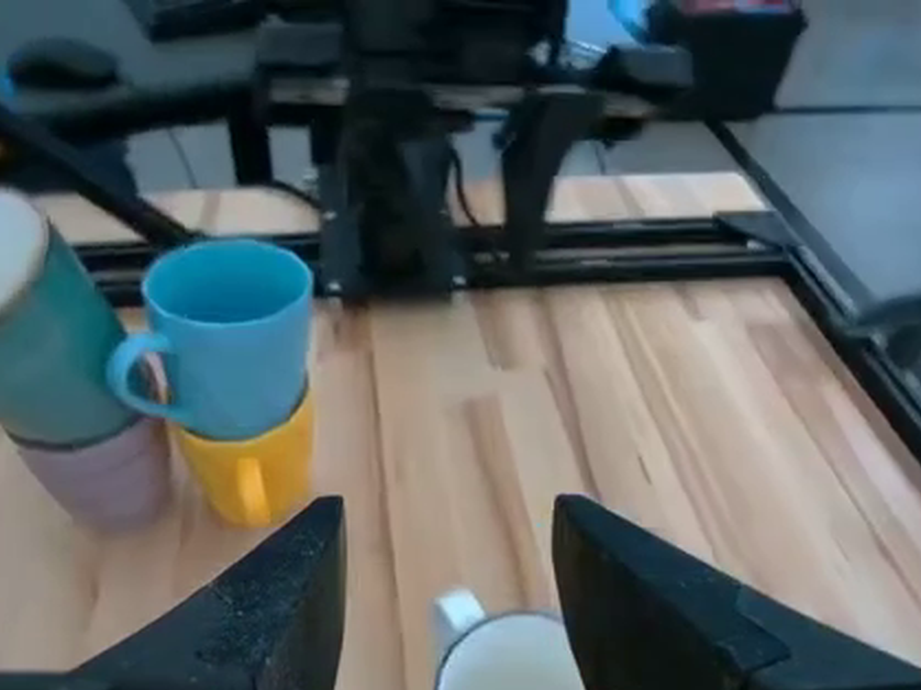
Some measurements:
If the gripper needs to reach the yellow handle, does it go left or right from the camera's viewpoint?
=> left
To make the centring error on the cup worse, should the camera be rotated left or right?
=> right
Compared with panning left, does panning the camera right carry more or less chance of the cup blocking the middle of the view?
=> less
